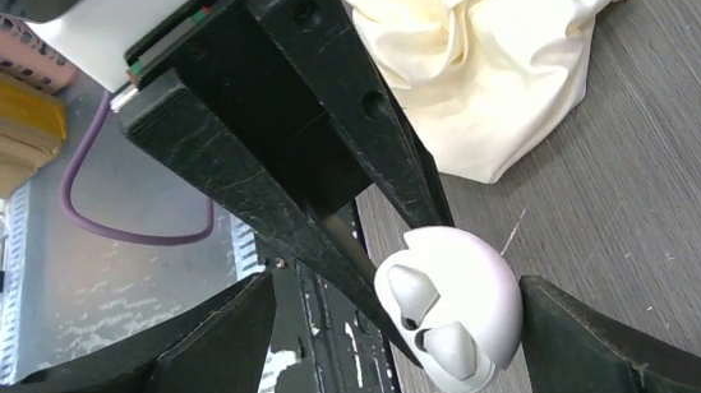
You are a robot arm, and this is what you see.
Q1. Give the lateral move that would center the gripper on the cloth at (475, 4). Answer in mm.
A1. Right by 53 millimeters.

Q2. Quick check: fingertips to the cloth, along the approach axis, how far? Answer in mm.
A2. 254 millimeters.

